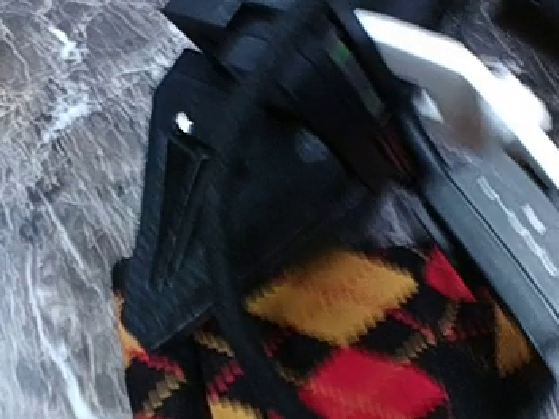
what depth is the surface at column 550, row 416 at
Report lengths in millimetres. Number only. 183
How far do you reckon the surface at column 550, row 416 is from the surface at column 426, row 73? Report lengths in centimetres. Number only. 14.5
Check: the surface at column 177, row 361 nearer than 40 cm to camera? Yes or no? yes
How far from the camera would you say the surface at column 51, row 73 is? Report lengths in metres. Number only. 0.227
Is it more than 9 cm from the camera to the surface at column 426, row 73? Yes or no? yes
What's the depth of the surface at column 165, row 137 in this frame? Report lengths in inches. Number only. 6.2
